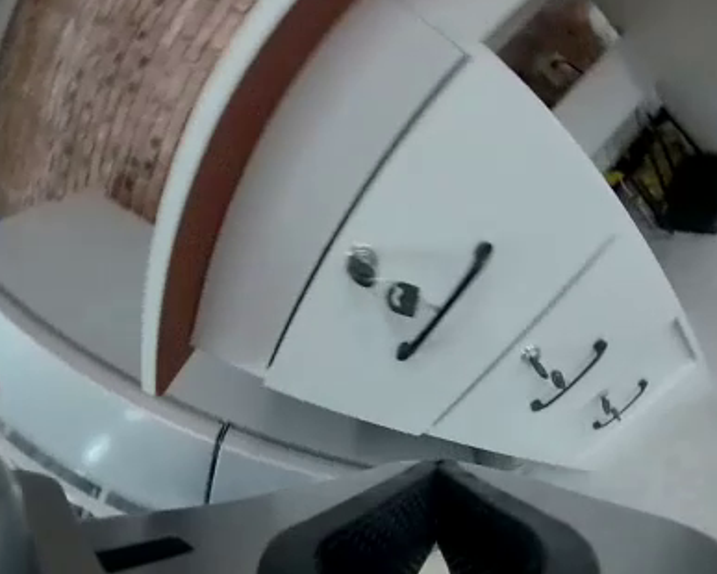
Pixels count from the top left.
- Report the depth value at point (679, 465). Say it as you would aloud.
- twenty-one centimetres
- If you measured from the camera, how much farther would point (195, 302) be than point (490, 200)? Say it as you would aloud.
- six centimetres
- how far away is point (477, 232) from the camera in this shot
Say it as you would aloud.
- eighteen centimetres
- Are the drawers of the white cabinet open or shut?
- The drawers of the white cabinet are shut.
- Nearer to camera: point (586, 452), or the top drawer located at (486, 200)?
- the top drawer located at (486, 200)
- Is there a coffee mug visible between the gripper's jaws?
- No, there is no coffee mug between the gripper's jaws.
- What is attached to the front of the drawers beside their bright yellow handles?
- The drawer handles are black rather than yellow, and keys hang from locks beside them.
